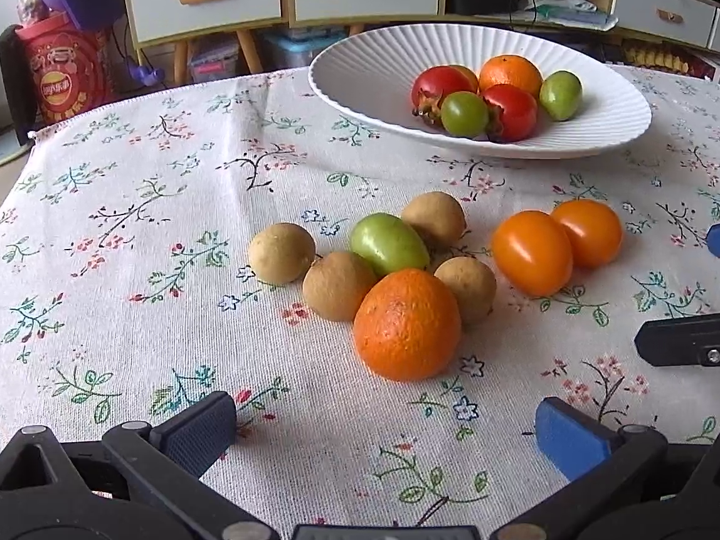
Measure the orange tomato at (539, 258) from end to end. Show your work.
Physical size: about 3.4 cm
Opposite edges: (507, 219), (562, 286)
Size in pixels = sqrt((562 - 507)^2 + (286 - 219)^2) = 87 px
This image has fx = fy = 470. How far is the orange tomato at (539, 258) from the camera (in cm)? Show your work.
Depth = focal length * physical size / size in pixels = 470 * 3.4 / 87 = 18.4 cm
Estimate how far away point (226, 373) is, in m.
0.16
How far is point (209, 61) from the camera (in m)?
1.01
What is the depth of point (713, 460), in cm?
6.9
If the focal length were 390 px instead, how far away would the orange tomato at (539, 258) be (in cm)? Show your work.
Depth = focal length * physical size / size in pixels = 390 * 3.4 / 87 = 15.2 cm
